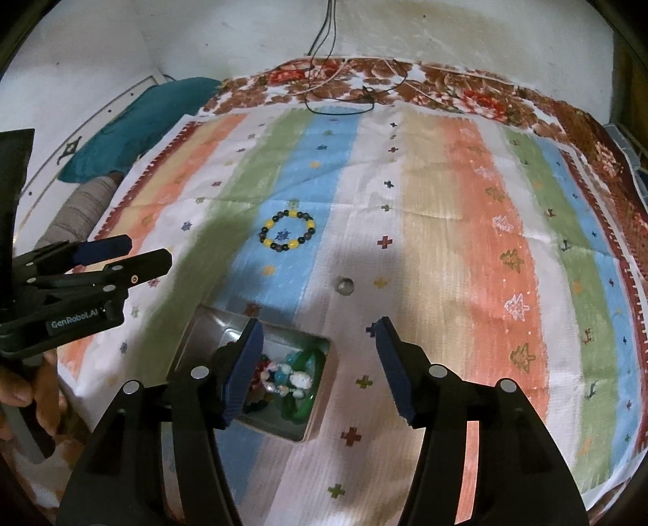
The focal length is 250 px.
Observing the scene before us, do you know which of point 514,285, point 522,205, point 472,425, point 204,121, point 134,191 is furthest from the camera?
point 204,121

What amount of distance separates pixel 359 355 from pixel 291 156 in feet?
1.264

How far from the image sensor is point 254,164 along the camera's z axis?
459mm

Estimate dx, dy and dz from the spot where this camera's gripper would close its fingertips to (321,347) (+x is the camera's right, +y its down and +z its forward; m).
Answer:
(-0.002, 0.036, 0.079)

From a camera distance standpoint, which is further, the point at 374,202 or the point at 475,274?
the point at 374,202

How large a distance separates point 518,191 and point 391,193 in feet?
0.857

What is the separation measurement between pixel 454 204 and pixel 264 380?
34.8cm

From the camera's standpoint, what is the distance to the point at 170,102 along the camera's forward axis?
0.637 metres

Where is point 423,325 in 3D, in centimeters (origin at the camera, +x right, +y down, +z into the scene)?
(10.8, 6.5, 24.7)

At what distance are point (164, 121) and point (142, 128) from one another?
8.5cm

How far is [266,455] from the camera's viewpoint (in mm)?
185

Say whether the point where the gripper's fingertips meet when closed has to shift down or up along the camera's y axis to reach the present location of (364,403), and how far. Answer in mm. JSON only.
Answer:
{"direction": "down", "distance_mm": 97}

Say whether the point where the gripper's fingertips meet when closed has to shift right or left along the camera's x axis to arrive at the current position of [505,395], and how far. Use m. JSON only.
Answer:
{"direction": "right", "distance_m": 0.059}

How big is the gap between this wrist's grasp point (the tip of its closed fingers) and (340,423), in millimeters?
136

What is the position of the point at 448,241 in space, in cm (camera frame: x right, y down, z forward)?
(16.6, -3.0, 29.9)

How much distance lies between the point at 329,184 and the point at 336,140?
0.502 feet

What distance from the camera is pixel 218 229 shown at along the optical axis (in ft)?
1.215

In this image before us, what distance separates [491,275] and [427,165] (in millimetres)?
231

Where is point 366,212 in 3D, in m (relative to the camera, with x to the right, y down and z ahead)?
(0.061, -0.074, 0.344)

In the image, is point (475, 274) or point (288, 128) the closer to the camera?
point (475, 274)

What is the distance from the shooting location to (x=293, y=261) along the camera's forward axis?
12.54 inches

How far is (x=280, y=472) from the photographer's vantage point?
6.78 inches

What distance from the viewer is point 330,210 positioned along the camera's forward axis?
0.357 meters

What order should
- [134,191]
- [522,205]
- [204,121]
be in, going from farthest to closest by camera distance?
[204,121], [134,191], [522,205]

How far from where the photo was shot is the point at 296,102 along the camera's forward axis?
2.042 ft

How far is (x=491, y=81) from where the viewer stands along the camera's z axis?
0.535 metres
